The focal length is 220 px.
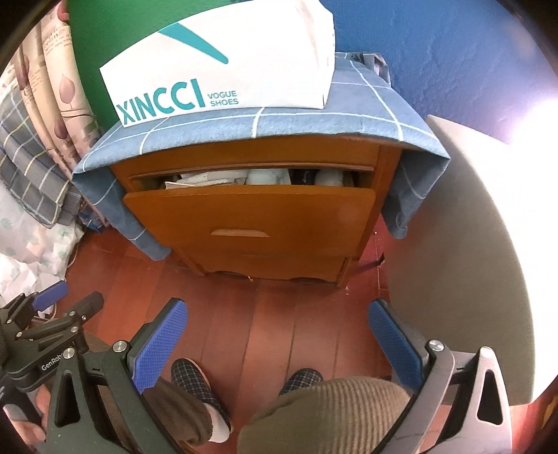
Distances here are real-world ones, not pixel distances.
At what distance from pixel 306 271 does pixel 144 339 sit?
18.82 inches

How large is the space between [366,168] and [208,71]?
0.22 metres

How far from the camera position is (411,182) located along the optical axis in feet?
0.70

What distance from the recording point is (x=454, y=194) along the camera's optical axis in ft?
0.69

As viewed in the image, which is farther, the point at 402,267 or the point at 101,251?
the point at 101,251

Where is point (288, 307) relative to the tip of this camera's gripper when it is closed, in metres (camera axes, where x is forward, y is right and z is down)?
(0.428, 0.023, 0.151)

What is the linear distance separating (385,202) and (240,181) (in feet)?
0.73

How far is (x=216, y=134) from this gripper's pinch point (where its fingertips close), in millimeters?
148

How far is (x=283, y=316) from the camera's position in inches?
21.43

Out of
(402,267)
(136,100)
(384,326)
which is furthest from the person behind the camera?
(402,267)

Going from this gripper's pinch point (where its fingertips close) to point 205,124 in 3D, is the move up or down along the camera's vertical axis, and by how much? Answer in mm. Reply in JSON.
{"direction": "up", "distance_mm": 143}

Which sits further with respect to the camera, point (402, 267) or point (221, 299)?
point (221, 299)

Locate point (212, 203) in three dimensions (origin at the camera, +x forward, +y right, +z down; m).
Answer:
(0.275, -0.089, -0.046)

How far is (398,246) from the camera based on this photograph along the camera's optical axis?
41.2 cm

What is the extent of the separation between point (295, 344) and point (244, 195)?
1.352 ft

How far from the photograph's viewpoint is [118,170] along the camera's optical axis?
0.28 metres

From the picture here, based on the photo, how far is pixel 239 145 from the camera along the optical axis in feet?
0.79

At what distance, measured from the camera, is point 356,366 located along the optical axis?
1.467 feet

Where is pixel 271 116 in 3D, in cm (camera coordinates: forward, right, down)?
(16.9, -0.7, -10.7)

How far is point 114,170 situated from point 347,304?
2.039ft

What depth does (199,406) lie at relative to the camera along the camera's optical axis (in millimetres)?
296

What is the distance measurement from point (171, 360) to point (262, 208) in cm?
51.9

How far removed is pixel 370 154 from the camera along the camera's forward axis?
0.23 m

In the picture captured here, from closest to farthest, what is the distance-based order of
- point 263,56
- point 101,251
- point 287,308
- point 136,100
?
point 263,56
point 136,100
point 287,308
point 101,251

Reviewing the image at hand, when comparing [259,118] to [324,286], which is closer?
[259,118]

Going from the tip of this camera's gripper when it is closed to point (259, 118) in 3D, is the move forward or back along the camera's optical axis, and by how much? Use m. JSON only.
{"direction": "forward", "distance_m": 0.040}

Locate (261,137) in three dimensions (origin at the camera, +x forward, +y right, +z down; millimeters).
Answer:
(168, -15, -85)
